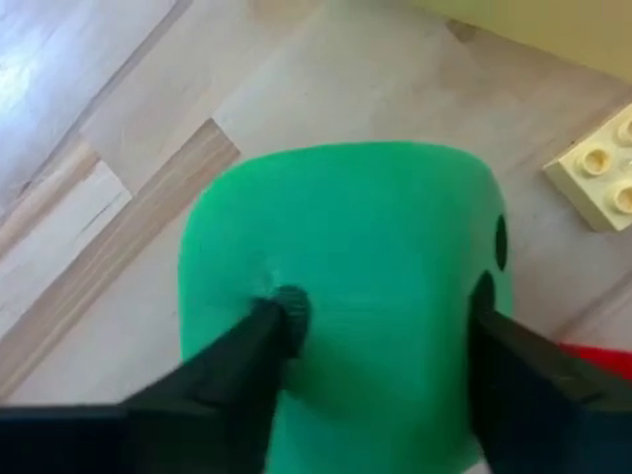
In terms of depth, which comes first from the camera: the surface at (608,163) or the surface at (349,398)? the surface at (349,398)
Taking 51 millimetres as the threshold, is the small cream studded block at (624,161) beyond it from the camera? yep
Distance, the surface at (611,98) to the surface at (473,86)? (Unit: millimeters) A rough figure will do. 46 millimetres
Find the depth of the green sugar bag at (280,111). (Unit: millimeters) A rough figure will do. I can't spot any green sugar bag.
